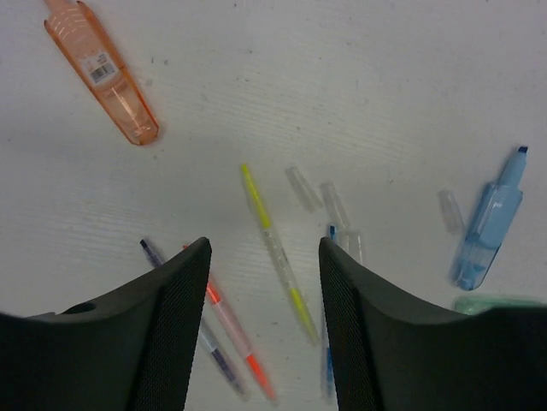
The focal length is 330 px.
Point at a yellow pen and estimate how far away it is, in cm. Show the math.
Location: (272, 240)
Edge pixels: (241, 165), (314, 344)
Apparent size = √((314 − 241)² + (344 − 165)²) = 193 px
Actual size ≈ 14.5 cm
Depth = focal length × actual size / apparent size = 330 × 14.5 / 193 = 24.8 cm
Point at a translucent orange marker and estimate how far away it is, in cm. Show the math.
Location: (73, 26)
Edge pixels: (84, 81), (120, 55)
Apparent size = √((120 − 84)² + (81 − 55)²) = 44 px
Actual size ≈ 2.5 cm
Depth = focal length × actual size / apparent size = 330 × 2.5 / 44 = 18.8 cm
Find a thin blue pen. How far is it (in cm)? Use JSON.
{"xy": [206, 337], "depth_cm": 23.5}
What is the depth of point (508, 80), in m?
0.236
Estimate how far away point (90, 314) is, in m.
0.071
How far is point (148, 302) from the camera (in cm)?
8.2
